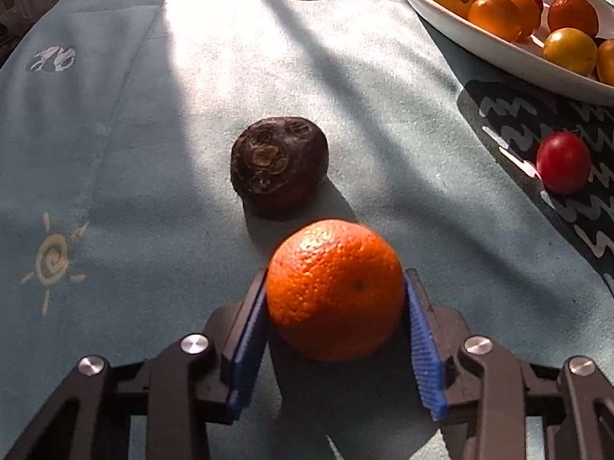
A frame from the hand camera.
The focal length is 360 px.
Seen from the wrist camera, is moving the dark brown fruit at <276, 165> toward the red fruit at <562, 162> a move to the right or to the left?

right

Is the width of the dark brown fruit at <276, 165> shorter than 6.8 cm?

yes

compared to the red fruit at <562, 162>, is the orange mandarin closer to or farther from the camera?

closer

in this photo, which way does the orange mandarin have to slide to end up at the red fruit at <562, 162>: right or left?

right

